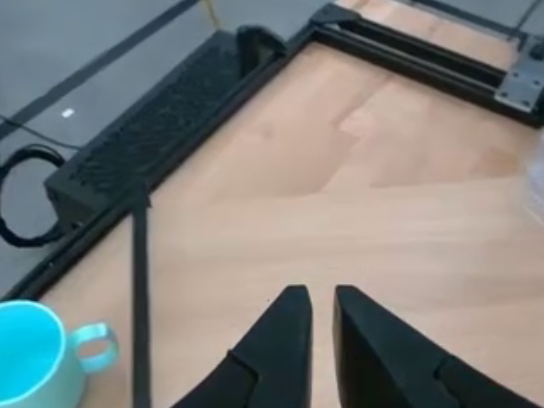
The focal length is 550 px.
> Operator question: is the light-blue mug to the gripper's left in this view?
yes
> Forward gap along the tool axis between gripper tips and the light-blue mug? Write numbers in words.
twelve inches
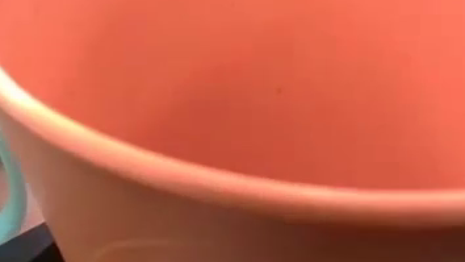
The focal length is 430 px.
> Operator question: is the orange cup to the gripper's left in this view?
no
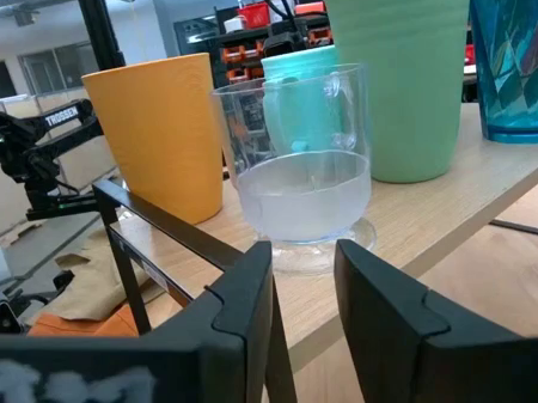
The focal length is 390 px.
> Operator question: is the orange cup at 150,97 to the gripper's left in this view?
yes
